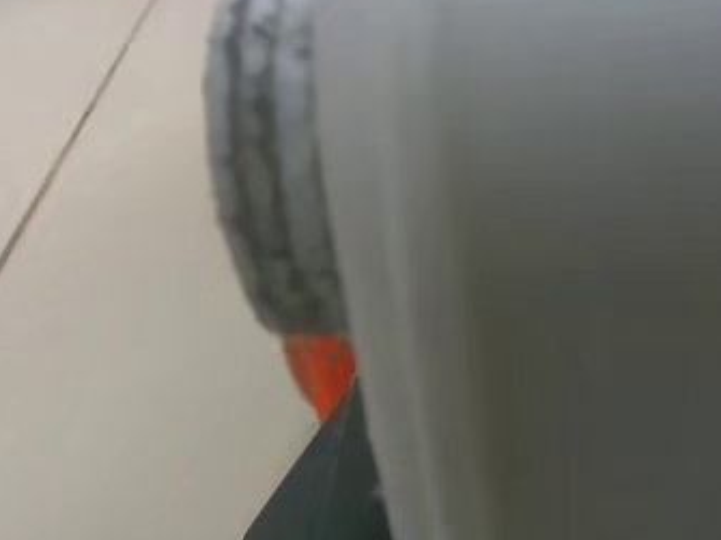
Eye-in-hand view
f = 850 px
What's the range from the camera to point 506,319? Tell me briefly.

Point 506,319 sits about 6.1 centimeters away.

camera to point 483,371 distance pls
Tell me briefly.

6.2 centimeters, roughly.

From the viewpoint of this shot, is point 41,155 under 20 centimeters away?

no

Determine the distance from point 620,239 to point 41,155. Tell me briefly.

Estimated: 42.6 centimeters.

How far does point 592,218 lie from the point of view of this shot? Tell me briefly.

About 5.8 centimeters.

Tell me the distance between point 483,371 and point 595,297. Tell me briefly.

Estimated: 1.0 centimeters.

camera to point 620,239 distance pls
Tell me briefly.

I'd estimate 5.8 centimeters.

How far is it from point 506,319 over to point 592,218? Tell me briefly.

I get 1.0 centimeters.

